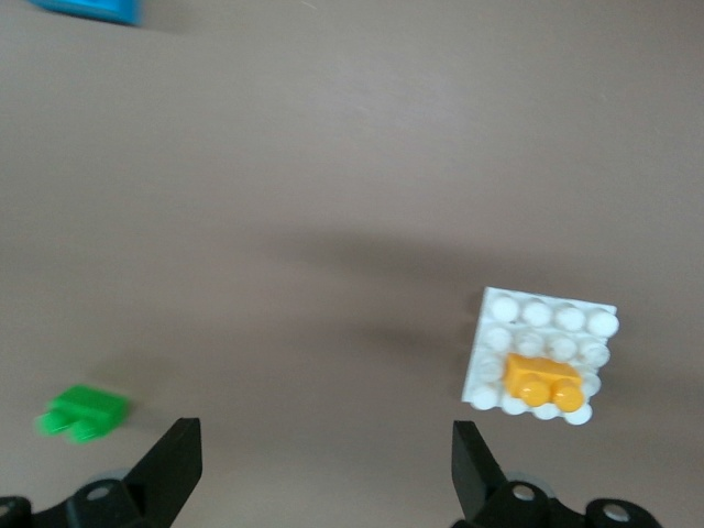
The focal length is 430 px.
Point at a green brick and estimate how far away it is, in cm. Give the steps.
Position in the image: (83, 409)
Opposite edges: (76, 442), (90, 387)
Apparent size = √((90 - 76)² + (442 - 387)²) = 57 px
Physical size ≈ 6.1 cm
Distance = focal length × physical size / apparent size = 430 × 6.1 / 57 = 46.0 cm
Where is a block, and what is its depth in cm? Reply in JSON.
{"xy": [542, 380], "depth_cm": 39.4}
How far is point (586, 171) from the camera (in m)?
0.39
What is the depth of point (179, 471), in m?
0.13
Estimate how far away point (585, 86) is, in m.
0.38
